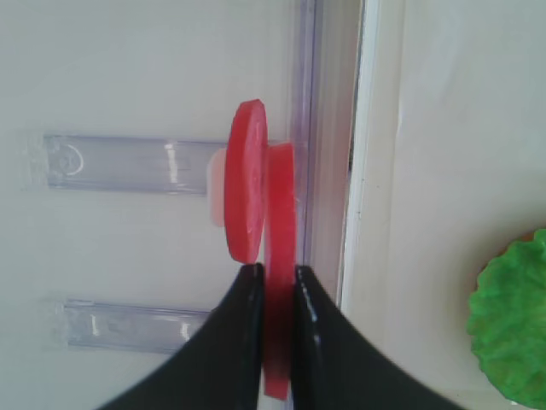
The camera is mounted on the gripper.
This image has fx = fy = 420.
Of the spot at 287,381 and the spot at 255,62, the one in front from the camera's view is the spot at 287,381.
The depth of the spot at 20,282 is 29.2 cm.
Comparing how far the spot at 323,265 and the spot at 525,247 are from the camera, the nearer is the spot at 525,247.
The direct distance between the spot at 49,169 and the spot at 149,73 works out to 9.2 cm.
